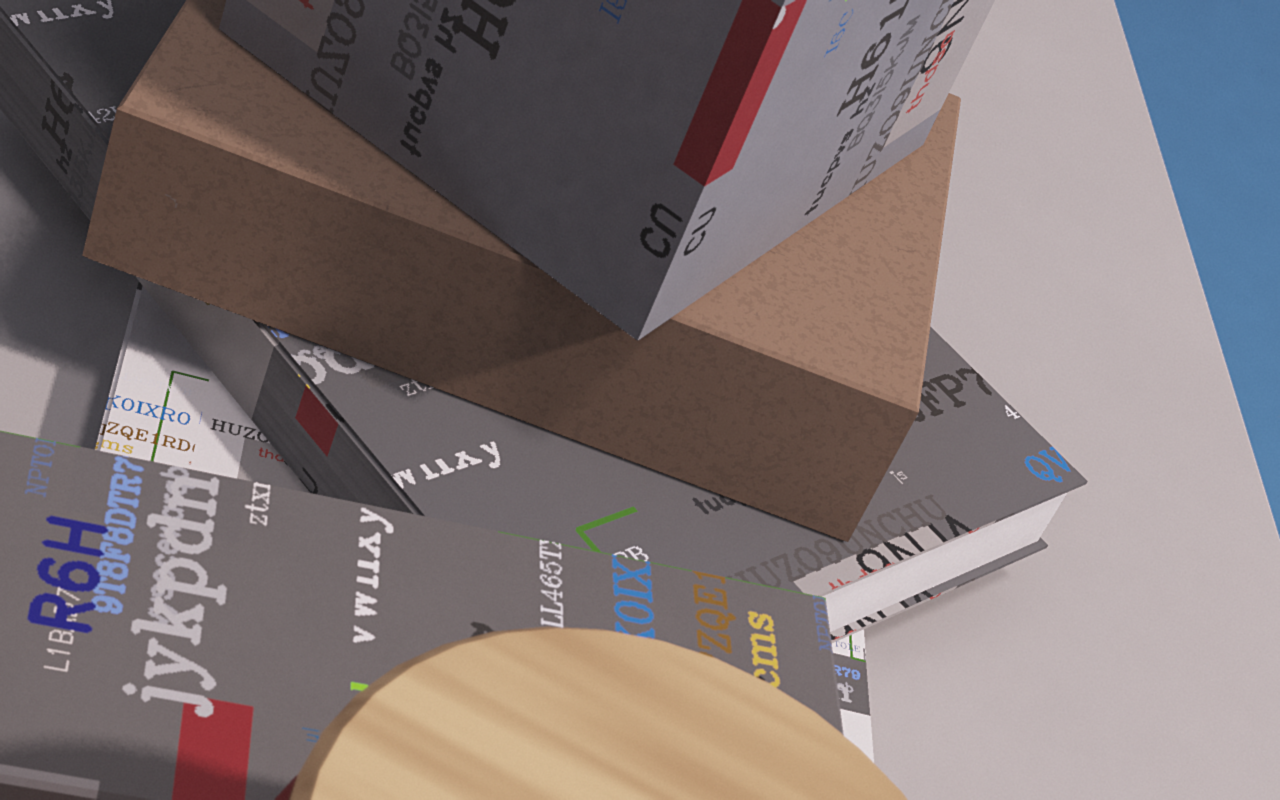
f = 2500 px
lens-to-point at (441, 707) distance (centimeters): 27.5
camera range to the point at (932, 94) (centimeters): 51.4
camera depth of the point at (1239, 110) (centimeters): 206.5
